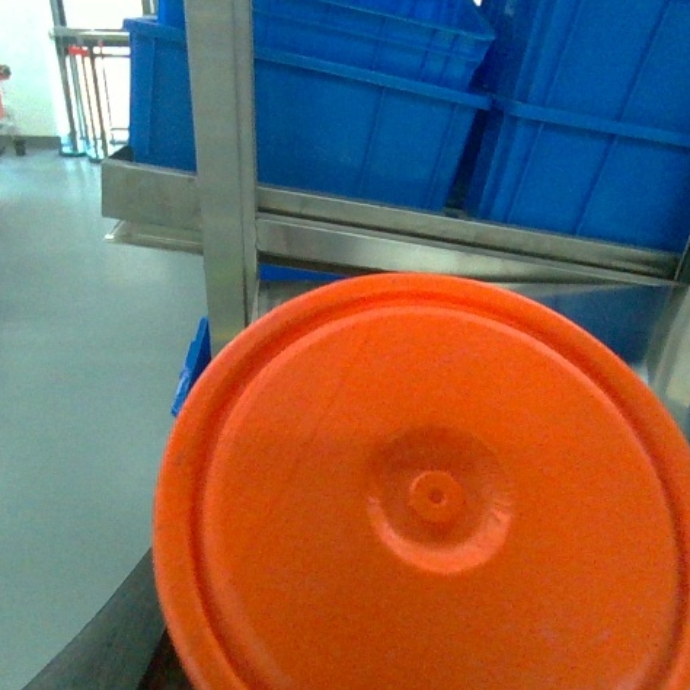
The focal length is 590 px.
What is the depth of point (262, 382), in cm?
6.9
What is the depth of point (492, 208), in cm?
79.5
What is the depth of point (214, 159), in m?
0.66
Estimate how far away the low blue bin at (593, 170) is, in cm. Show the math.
Real span ≈ 15.4 cm
Opposite edges: (581, 237), (603, 119)
Span in pixels = sqrt((603 - 581)^2 + (237 - 119)^2) = 120 px
Distance = focal length * real span / span in pixels = 590 * 15.4 / 120 = 75.7 cm
